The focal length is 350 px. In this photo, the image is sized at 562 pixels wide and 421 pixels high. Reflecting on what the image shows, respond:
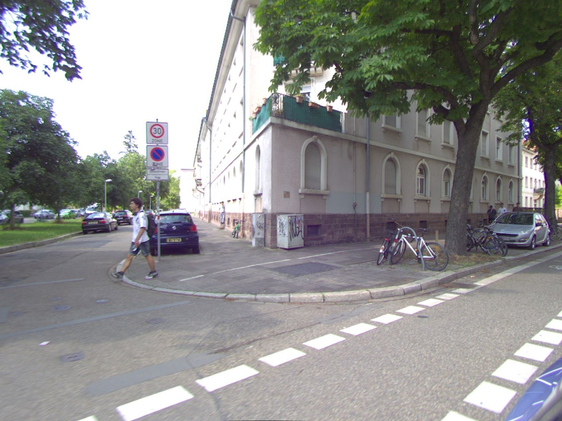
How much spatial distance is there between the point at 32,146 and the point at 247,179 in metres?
16.1

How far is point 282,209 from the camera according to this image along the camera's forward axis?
1154cm

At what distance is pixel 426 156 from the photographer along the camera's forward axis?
18.3m

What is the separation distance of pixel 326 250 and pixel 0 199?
2115cm

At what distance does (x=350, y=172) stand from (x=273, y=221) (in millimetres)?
4504

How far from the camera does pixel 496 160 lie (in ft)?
84.0

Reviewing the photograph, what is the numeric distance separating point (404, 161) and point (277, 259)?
1032cm

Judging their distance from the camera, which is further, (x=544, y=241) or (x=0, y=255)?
(x=544, y=241)

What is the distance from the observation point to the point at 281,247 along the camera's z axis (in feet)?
36.4

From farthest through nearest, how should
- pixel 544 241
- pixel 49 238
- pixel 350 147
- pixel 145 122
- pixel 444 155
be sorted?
pixel 444 155 > pixel 49 238 > pixel 544 241 > pixel 350 147 > pixel 145 122

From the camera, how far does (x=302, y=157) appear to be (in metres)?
12.0

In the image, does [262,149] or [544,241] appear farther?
[544,241]

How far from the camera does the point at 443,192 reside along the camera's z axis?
19.7 m

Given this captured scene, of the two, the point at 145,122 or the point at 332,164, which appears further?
the point at 332,164

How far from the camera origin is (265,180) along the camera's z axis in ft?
39.7

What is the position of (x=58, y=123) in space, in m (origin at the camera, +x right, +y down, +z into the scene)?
(-15.62, -5.89, 23.88)

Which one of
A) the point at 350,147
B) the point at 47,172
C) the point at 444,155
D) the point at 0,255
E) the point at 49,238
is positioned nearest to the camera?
the point at 0,255

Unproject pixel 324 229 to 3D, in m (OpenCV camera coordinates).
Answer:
(1.60, 0.69, 12.84)

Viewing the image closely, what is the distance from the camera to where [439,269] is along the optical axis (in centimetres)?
841

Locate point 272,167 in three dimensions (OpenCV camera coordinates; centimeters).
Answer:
(-29, -133, 1128)

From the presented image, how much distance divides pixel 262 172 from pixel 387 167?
258 inches

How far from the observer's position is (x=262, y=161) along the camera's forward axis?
12.4 m

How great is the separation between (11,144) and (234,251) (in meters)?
18.8
